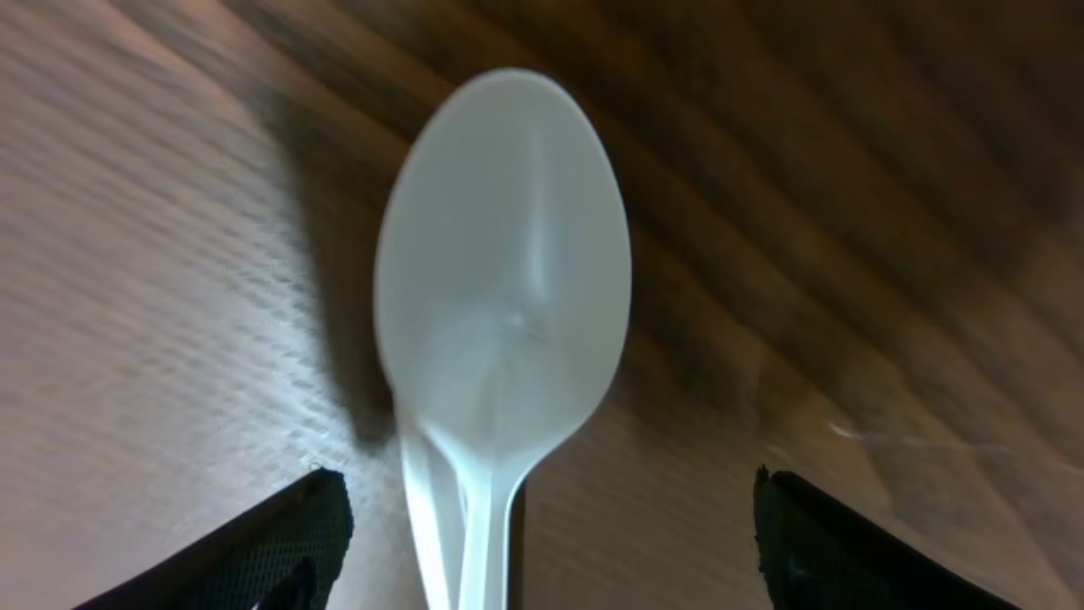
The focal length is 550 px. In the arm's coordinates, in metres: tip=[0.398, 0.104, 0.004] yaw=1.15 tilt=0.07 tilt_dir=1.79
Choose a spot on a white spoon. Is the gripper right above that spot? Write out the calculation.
White spoon: at (502, 251)
Going straight down, the gripper lands at: (537, 452)
Error right in the image ≈ -0.006 m
Error up in the image ≈ 0.043 m
Image right, in the arm's axes = (cos(yaw), sin(yaw)) = (cos(1.15), sin(1.15)) = (0.408, 0.913)
Image up, in the arm's axes = (-sin(yaw), cos(yaw)) = (-0.913, 0.408)
Move = error right × image right + error up × image up = -0.006 × (0.408, 0.913) + 0.043 × (-0.913, 0.408) = (-0.042, 0.012) m
Goal = tip + move = (0.398, 0.104) + (-0.042, 0.012) = (0.356, 0.116) m
Length of the move = √((-0.042)² + 0.012²) = 0.044 m
Lined up (within 0.02 m)? 0.044 ≥ 0.02, so no
